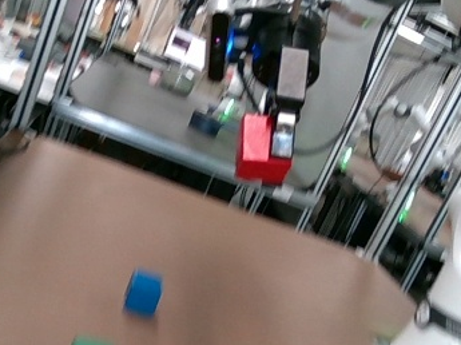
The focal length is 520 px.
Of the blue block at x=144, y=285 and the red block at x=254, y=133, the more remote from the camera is the blue block.
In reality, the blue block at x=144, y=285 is 2.1 in wide.
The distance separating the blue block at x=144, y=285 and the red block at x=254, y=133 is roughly 13.9 in.
